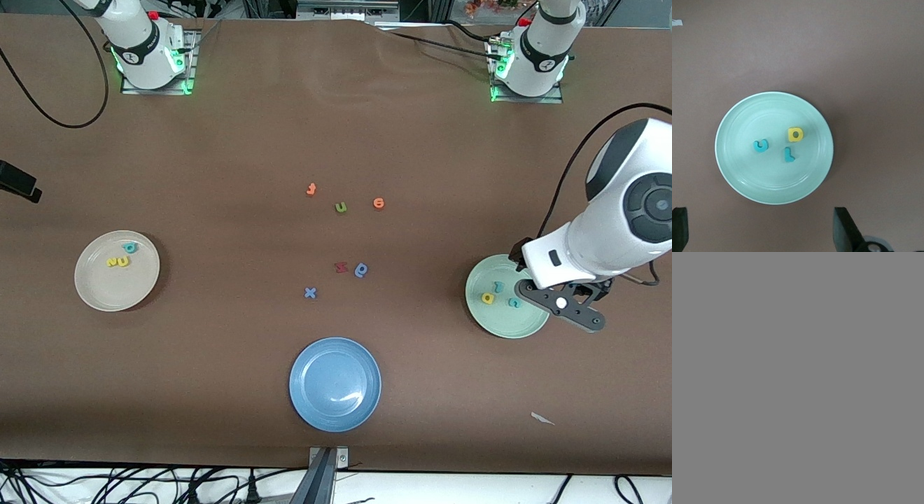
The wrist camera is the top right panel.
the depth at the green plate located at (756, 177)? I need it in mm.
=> 439 mm.
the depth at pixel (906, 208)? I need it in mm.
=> 471 mm.
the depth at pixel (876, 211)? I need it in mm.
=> 471 mm.
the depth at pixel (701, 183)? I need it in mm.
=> 446 mm.
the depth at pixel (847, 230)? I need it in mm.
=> 124 mm.
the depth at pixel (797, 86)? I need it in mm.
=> 417 mm.
